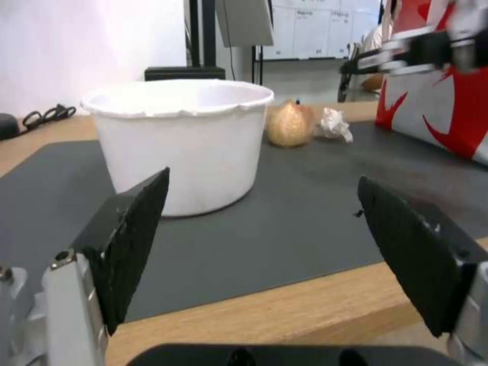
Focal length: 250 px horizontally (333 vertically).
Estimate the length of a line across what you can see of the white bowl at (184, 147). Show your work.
True size ~ 17.5 cm
Edges: (101, 147), (260, 147)
Apparent size = 260 - 101 = 159 px
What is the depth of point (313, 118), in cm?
48.9
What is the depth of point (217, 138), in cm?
24.3
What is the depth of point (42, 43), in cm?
62.4
